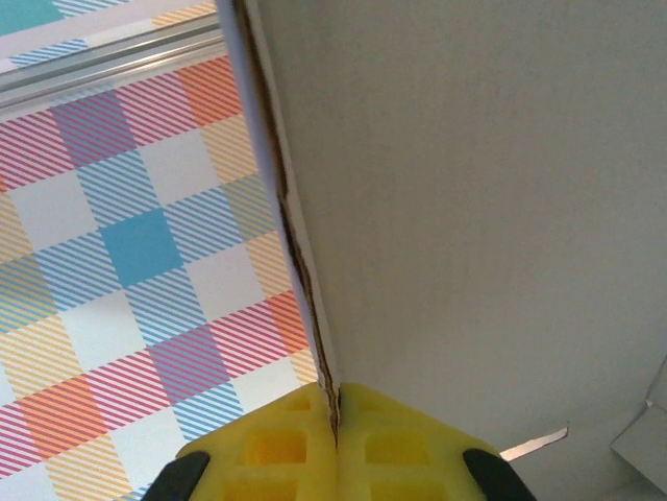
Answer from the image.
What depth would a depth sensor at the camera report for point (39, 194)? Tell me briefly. Depth: 54.6 centimetres.
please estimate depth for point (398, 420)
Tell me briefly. I'd estimate 7.3 centimetres.
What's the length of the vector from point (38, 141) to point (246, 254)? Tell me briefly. Somewhere around 31.6 centimetres.
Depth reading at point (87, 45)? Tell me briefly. I'd estimate 52.6 centimetres.
